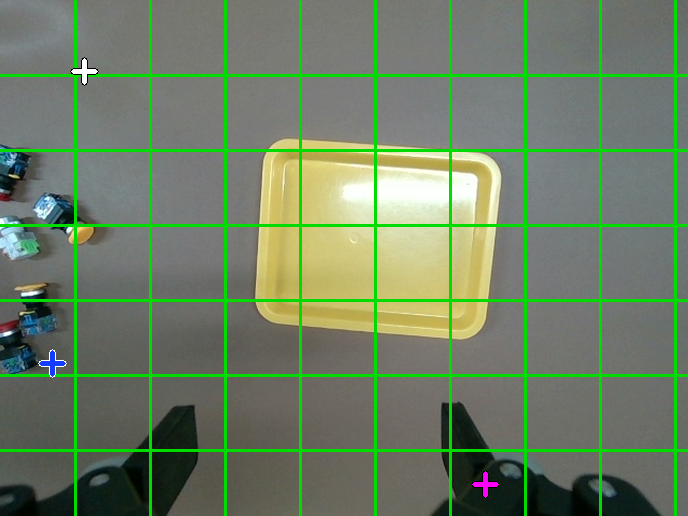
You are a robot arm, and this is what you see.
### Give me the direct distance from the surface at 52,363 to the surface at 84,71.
~45.4 cm

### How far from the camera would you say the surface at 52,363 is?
~65.5 cm

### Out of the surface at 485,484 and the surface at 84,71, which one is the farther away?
The surface at 84,71

